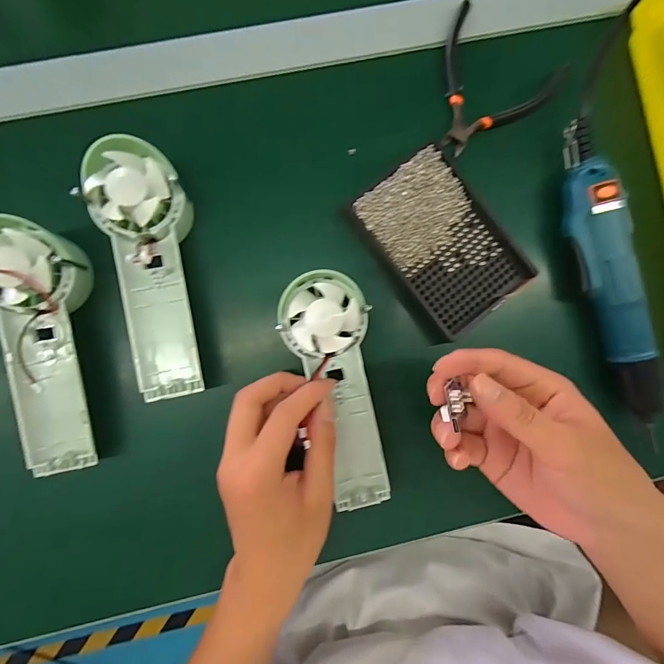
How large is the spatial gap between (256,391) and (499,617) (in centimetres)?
31.3

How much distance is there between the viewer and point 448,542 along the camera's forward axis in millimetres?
374

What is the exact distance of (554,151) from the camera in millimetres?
301

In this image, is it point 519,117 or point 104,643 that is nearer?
point 519,117

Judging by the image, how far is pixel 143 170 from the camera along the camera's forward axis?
24.1 cm

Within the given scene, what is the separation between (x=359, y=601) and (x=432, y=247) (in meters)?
0.334

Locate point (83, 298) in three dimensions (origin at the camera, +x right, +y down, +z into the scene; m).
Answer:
(-0.188, -0.025, 0.274)

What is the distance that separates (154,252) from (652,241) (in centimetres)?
42.0

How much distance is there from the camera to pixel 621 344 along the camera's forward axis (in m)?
0.287

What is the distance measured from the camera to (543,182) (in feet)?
1.016

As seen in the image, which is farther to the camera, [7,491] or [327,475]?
[7,491]

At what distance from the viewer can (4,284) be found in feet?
0.777

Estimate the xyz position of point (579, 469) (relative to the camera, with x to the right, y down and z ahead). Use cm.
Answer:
(13.2, 7.3, 19.4)

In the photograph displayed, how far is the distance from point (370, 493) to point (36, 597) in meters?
0.679

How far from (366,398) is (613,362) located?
0.682 ft

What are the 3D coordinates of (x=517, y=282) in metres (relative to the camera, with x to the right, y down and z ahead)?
(0.150, -0.040, 0.294)

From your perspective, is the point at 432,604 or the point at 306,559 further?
the point at 432,604

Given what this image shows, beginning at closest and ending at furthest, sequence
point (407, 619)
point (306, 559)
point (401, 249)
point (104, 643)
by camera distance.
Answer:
1. point (306, 559)
2. point (401, 249)
3. point (407, 619)
4. point (104, 643)

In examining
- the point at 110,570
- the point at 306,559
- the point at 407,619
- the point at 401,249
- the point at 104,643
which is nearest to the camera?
the point at 306,559

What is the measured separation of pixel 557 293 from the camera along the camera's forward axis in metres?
0.320

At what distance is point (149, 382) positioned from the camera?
255 millimetres

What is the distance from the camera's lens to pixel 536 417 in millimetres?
200

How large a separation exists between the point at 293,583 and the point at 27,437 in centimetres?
20.9
